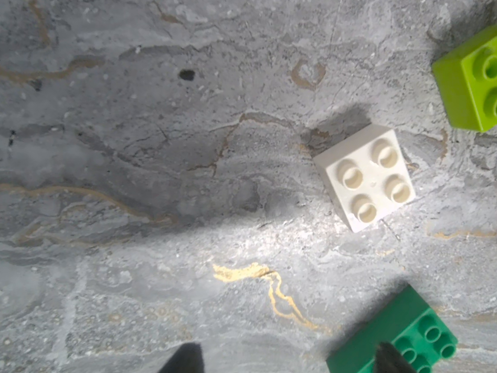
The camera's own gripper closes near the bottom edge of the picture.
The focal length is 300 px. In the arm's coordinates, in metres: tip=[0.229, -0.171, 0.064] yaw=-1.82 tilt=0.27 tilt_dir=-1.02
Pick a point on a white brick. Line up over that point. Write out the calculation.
White brick: pixel (365, 178)
Spot straight below the gripper: (267, 270)
Gap right in the image ≈ 0.039 m
Gap up in the image ≈ 0.047 m
Image right, in the arm's axes = (cos(yaw), sin(yaw)) = (cos(-1.82), sin(-1.82)) = (-0.247, -0.969)
Image up, in the arm's axes = (-sin(yaw), cos(yaw)) = (0.969, -0.247)
Move = gap right × image right + gap up × image up = 0.039 × (-0.247, -0.969) + 0.047 × (0.969, -0.247) = (0.036, -0.049) m
Target = tip + move = (0.229, -0.171) + (0.036, -0.049) = (0.265, -0.220) m
Length of the move = √(0.036² + (-0.049)²) = 0.061 m
Lined up already (within 0.02 m)? 0.061 ≥ 0.02, so no
